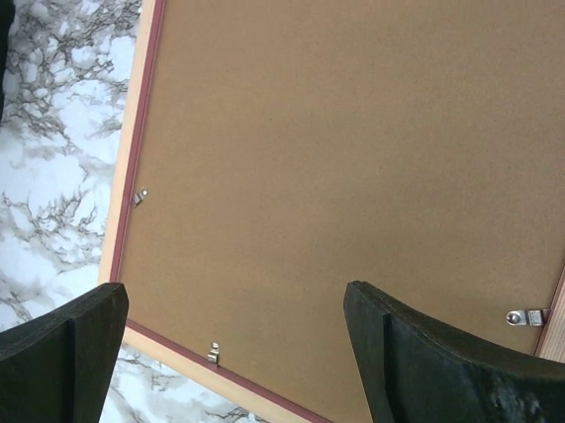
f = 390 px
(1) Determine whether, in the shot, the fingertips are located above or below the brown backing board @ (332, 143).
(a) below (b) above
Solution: a
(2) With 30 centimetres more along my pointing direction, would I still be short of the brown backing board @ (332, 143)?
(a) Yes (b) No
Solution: b
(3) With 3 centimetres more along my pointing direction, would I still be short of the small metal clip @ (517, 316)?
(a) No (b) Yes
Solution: a
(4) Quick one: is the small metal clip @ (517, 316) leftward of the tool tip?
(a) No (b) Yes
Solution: a
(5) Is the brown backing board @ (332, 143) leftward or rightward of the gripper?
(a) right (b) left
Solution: a
